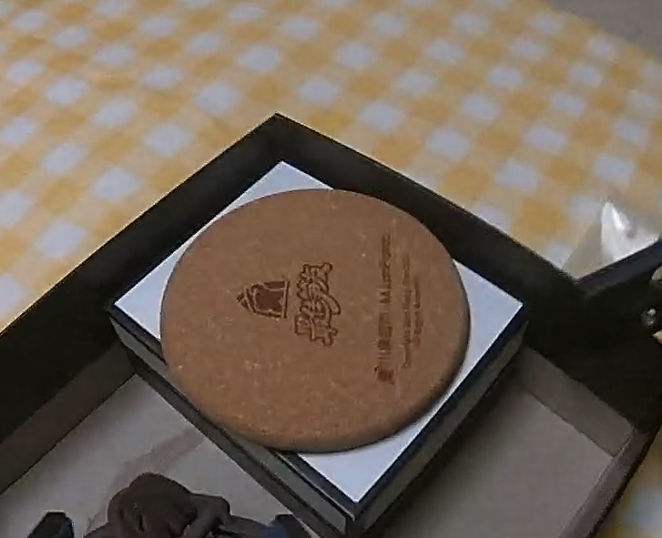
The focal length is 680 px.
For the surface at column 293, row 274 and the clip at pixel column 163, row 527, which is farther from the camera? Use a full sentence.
Seen from the camera, of the surface at column 293, row 274 and the clip at pixel column 163, row 527 the further one is the surface at column 293, row 274.

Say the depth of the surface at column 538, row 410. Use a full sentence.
The range from the camera to the surface at column 538, row 410 is 9.5 inches.

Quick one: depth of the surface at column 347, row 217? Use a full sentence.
From where the picture was taken, the surface at column 347, row 217 is about 9.0 inches away.

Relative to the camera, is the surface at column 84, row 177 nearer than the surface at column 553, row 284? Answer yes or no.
no

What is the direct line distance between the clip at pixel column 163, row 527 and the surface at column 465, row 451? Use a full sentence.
distance from the clip at pixel column 163, row 527 to the surface at column 465, row 451 is roughly 5.0 inches

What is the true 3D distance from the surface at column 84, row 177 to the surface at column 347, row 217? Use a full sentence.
distance from the surface at column 84, row 177 to the surface at column 347, row 217 is roughly 6.1 inches

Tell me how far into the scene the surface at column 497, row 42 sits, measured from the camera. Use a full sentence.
The estimated depth of the surface at column 497, row 42 from the camera is 15.5 inches.

